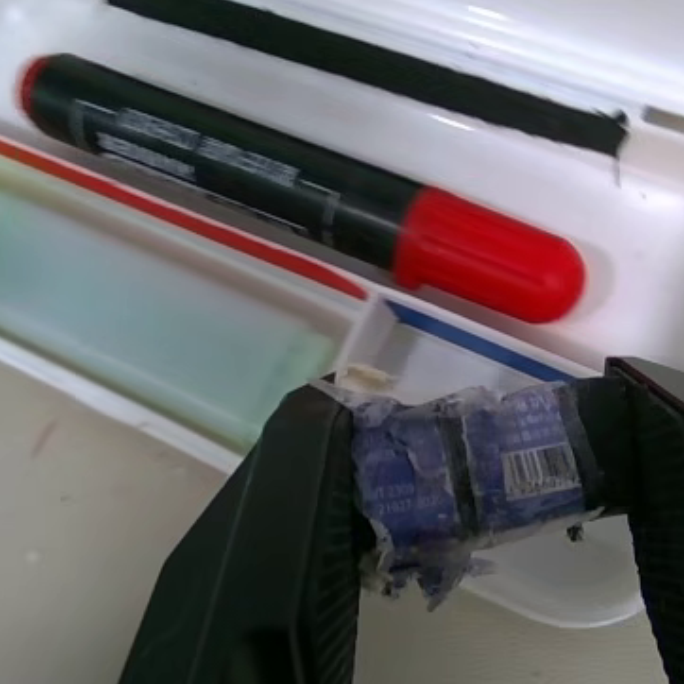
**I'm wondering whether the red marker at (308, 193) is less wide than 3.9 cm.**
Yes.

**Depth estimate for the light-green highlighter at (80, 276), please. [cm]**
15.1

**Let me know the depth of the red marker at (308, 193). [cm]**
14.7

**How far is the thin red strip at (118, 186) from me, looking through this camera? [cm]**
15.1

